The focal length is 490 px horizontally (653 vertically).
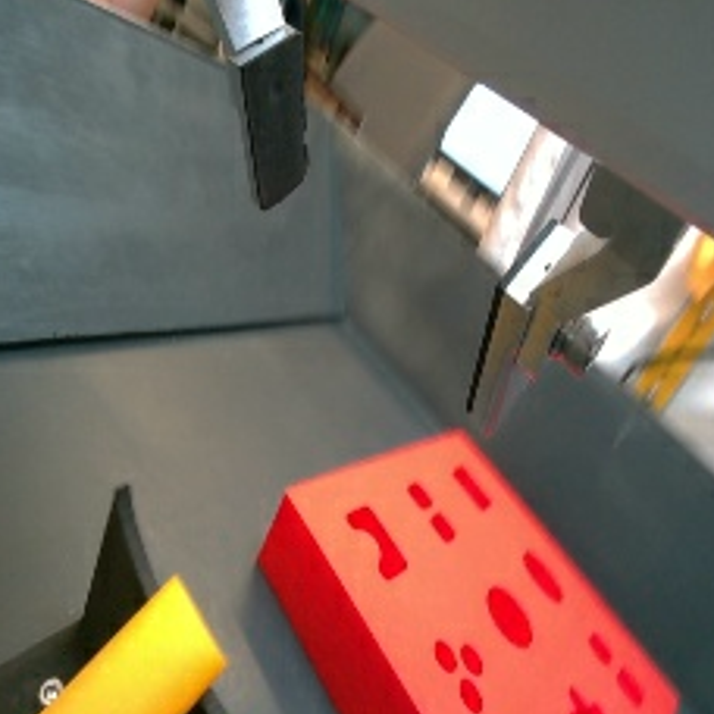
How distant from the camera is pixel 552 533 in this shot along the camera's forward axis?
517mm

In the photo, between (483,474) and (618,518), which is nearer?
(483,474)

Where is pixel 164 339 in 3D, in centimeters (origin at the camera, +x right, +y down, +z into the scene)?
(-16.6, -1.1, 41.8)

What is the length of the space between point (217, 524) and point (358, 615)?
112 mm

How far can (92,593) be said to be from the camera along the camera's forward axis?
0.730 feet

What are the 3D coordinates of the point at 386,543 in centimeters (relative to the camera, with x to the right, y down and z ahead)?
(2.0, 9.2, 32.0)

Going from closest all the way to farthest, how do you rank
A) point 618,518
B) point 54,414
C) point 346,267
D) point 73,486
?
point 73,486 → point 54,414 → point 618,518 → point 346,267

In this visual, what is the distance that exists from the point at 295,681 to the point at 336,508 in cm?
7.9

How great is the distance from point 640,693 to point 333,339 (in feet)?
1.27

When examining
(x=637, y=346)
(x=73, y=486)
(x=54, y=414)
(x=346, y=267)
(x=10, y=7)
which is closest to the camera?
(x=73, y=486)

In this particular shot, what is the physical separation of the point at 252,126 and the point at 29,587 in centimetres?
20.9

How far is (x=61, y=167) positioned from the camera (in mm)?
362

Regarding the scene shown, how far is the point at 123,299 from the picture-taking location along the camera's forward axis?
1.278ft

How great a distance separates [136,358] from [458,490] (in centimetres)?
27.3

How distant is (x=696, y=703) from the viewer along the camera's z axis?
453mm

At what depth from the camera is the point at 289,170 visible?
0.538ft

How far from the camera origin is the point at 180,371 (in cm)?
40.3

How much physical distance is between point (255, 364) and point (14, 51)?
0.25 m

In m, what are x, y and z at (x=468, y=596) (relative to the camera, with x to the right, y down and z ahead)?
(0.073, 0.118, 0.319)

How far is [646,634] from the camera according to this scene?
1.554 feet

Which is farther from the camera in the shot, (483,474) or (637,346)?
(637,346)

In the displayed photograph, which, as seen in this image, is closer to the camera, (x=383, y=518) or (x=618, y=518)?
(x=383, y=518)

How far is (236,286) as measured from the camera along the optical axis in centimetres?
49.2
